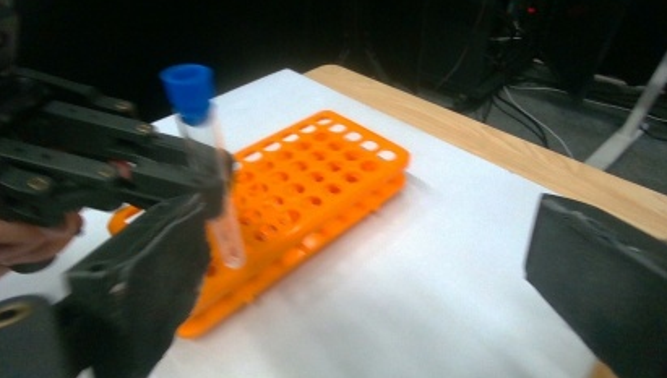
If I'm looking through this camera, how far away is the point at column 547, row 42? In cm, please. 175.4 centimetres.
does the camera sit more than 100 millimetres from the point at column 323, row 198 Yes.
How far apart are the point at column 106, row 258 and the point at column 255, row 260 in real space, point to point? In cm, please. 18.9 centimetres.
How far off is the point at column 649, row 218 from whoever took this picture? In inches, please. 13.5 inches.
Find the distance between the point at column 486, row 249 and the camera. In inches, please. 11.9 inches.
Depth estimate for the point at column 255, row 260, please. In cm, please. 24.7 centimetres.
